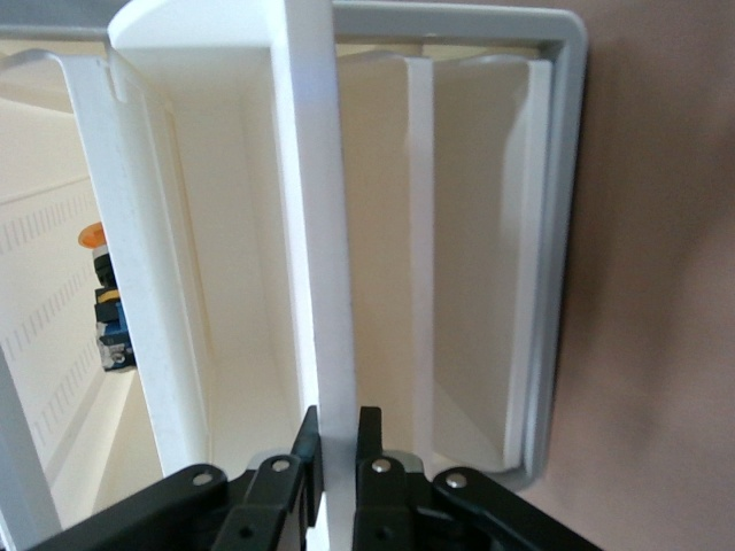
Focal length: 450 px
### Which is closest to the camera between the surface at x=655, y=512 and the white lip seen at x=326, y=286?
the white lip seen at x=326, y=286

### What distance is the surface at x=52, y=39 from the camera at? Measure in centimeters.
15.6 cm

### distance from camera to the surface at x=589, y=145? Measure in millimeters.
228 mm

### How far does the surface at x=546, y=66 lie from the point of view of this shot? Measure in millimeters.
218 mm

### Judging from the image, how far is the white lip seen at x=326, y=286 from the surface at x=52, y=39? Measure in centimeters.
13.8 cm

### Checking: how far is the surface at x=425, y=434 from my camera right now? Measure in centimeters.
26.4 cm

